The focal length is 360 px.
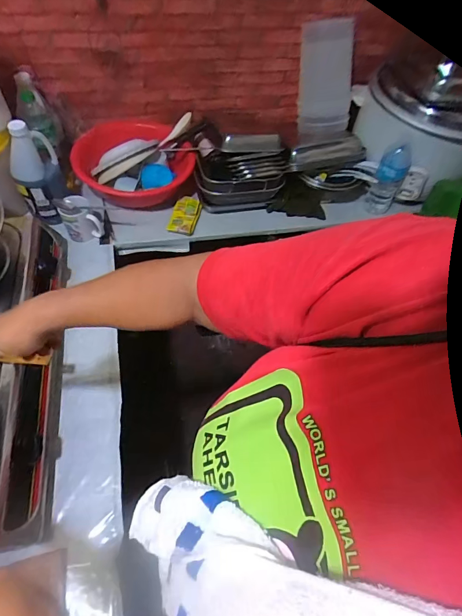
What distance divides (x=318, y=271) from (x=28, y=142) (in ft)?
3.039

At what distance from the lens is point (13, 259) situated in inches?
32.94

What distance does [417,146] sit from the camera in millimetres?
1060

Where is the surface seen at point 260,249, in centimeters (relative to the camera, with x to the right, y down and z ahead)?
(3.0, -5.9, 35.5)

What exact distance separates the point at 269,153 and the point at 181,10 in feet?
1.554

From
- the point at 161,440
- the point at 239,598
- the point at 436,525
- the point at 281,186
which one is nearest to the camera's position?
the point at 436,525

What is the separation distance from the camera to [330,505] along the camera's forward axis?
20.2 cm

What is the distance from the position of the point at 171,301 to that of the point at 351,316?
234 mm

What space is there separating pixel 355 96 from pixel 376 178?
1.034 feet

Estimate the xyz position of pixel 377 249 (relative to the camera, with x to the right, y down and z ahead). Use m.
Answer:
(0.096, -0.038, 0.233)

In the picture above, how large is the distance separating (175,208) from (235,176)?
20.6 centimetres

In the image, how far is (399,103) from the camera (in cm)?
106.9

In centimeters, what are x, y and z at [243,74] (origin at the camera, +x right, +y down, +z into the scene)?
(4.1, -76.5, 116.5)

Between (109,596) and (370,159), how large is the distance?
4.172 ft

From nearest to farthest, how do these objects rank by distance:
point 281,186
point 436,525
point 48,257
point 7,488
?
point 436,525
point 7,488
point 48,257
point 281,186

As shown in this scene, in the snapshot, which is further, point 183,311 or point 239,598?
point 183,311

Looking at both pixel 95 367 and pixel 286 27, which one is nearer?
pixel 95 367

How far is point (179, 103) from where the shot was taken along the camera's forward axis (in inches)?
45.31

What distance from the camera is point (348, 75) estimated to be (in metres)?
1.257

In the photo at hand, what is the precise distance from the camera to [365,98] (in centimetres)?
115.8

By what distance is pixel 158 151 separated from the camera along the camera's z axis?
1.067m

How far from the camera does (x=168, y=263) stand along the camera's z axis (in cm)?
41.4

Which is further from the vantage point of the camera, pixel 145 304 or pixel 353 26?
pixel 353 26
